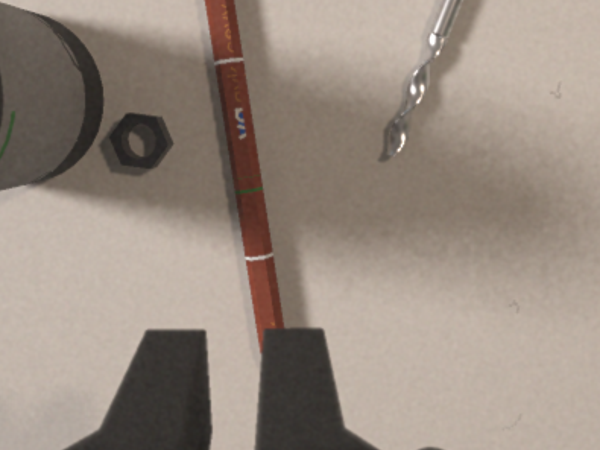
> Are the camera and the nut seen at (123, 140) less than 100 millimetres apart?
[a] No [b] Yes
a
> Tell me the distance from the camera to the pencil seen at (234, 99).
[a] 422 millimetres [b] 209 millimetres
b
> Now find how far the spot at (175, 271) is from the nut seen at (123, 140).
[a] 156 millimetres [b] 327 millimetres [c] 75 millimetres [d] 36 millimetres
d
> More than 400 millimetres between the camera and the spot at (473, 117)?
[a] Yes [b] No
b
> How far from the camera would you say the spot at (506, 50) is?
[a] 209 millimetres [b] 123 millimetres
a
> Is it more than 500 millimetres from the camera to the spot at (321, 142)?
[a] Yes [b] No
b
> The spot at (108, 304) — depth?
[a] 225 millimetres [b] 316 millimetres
a
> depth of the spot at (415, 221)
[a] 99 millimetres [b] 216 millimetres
b
